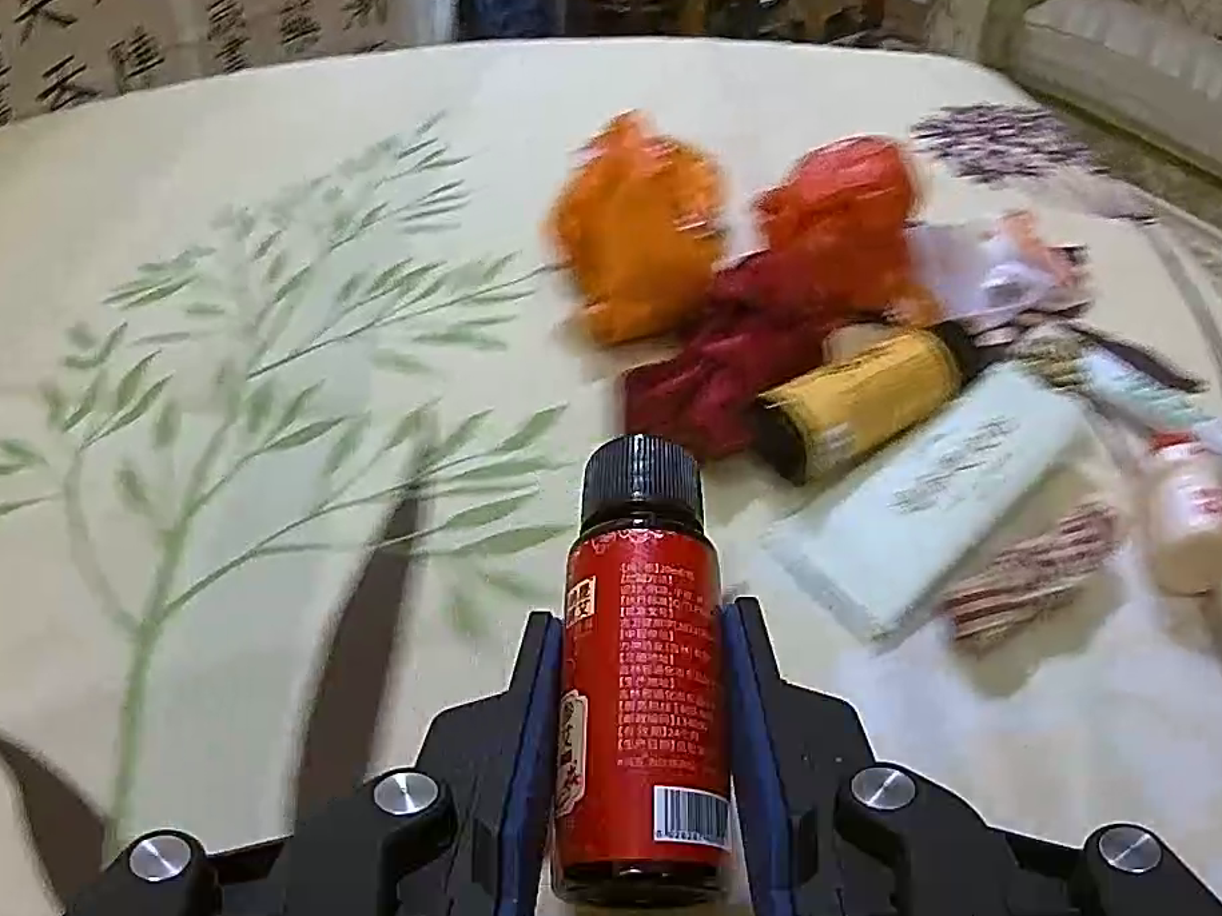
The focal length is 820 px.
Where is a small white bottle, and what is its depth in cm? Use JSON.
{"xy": [1193, 513], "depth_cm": 16.1}
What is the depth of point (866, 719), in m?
0.153
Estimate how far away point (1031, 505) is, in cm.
19.3
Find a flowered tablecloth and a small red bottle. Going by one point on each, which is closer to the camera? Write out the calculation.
Flowered tablecloth: at (98, 473), depth ≈ 19.1 cm
Small red bottle: at (641, 700), depth ≈ 10.2 cm
Comparison: 10.2 < 19.1
Closer: small red bottle
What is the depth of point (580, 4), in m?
1.411
